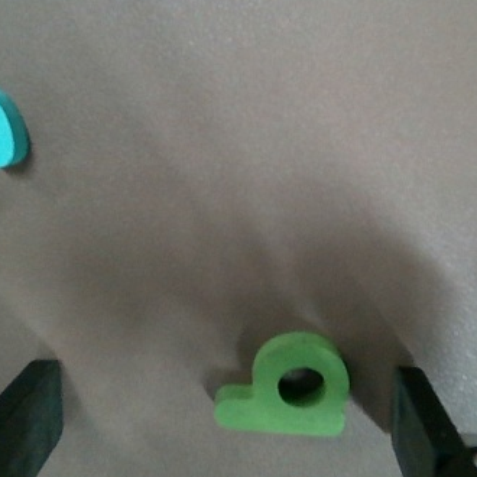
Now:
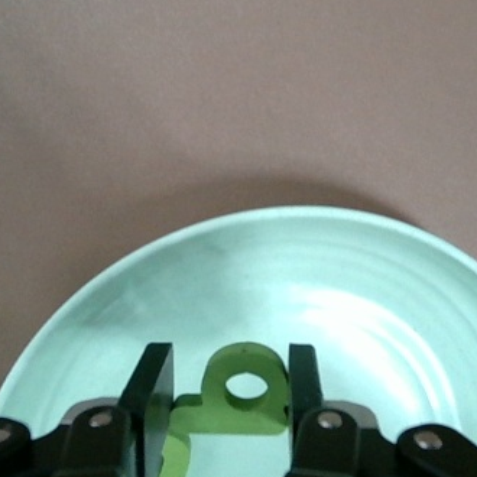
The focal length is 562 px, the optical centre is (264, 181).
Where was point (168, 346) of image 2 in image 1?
on the gripper
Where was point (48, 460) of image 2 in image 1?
on the gripper
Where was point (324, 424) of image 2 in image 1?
on the gripper
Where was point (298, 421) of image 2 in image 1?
on the gripper
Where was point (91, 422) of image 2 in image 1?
on the gripper
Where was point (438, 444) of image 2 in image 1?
on the gripper
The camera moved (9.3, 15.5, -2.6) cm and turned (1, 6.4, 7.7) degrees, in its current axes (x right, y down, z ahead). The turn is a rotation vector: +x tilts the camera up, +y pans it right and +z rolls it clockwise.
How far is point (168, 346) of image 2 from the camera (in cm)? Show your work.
In image 1: it moves with the camera, so can't triangulate
Depth ≈ 16.1 cm
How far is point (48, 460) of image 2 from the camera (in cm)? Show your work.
In image 1: it moves with the camera, so can't triangulate
Depth ≈ 11.3 cm
